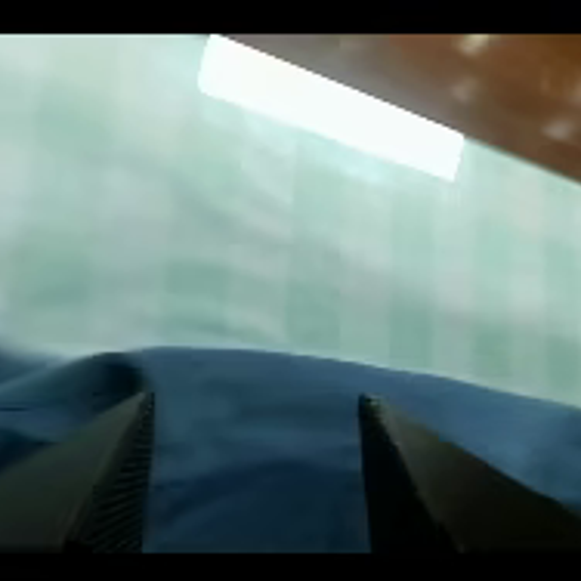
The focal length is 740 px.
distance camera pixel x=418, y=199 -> Looks like 49.8 cm.
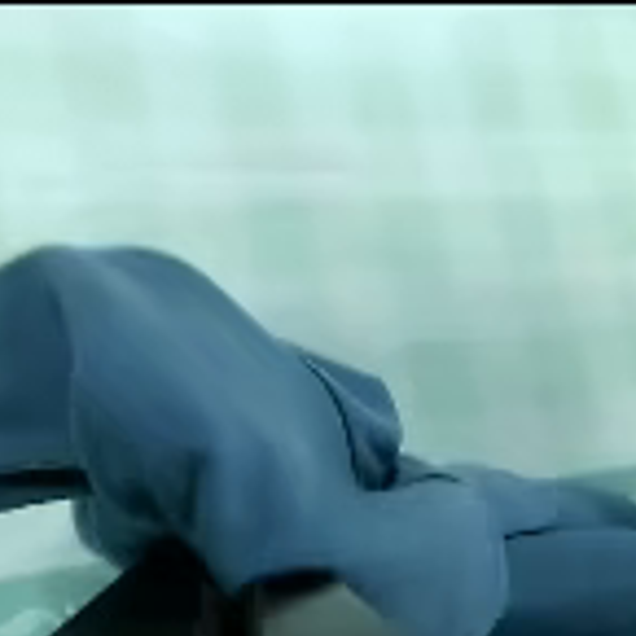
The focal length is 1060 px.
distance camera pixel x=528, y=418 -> Looks like 56.8 cm.
